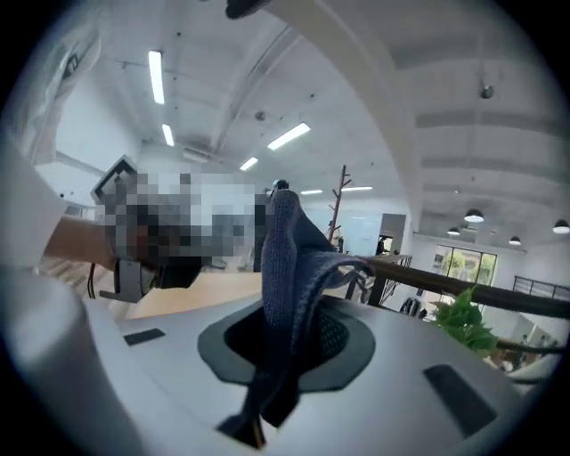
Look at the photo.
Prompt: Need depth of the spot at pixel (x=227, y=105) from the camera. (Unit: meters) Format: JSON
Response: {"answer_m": 2.333}

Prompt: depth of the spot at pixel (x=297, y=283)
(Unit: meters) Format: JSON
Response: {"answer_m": 0.081}

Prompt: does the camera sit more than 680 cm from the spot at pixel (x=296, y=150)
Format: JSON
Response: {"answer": false}

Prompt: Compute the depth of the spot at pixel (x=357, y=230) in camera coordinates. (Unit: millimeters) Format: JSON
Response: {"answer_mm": 5047}

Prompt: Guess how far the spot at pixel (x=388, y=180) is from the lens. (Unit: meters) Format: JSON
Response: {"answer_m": 4.131}

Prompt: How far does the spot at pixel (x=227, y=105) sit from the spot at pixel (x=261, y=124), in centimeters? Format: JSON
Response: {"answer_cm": 103.7}

